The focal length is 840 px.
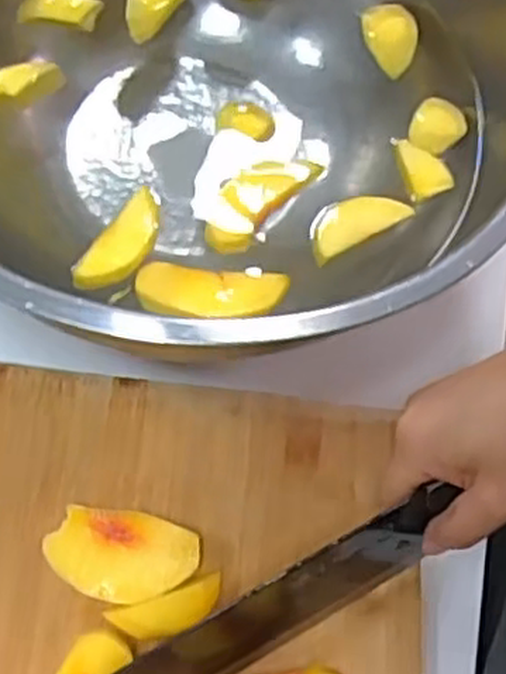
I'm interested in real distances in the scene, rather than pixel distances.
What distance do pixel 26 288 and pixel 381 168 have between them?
0.258 meters

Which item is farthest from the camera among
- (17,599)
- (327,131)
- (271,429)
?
(327,131)

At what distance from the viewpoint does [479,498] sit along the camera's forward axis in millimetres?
350

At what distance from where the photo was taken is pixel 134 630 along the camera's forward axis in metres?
0.399

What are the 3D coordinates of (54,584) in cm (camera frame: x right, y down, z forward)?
(-10.1, 12.5, 41.3)

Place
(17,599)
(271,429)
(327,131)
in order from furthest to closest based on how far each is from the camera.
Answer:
1. (327,131)
2. (271,429)
3. (17,599)

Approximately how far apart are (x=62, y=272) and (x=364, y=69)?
0.228 meters

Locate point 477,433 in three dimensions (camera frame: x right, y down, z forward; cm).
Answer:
(9.2, 4.0, 34.7)

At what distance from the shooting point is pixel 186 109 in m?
0.546

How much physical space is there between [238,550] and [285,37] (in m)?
0.330

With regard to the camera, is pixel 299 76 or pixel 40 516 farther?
pixel 299 76

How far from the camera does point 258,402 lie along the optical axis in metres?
0.487

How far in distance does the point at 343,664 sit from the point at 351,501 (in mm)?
85

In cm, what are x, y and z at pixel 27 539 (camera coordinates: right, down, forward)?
(-11.6, 10.5, 42.3)

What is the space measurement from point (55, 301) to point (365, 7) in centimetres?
32.5

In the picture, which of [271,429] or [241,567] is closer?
[241,567]

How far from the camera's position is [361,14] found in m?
0.550

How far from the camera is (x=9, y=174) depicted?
0.487 metres

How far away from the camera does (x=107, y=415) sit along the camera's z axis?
46.4 centimetres

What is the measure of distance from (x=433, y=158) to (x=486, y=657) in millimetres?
278

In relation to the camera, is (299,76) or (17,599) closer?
(17,599)

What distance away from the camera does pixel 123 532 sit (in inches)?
16.36

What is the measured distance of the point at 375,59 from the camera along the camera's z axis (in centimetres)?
54.1
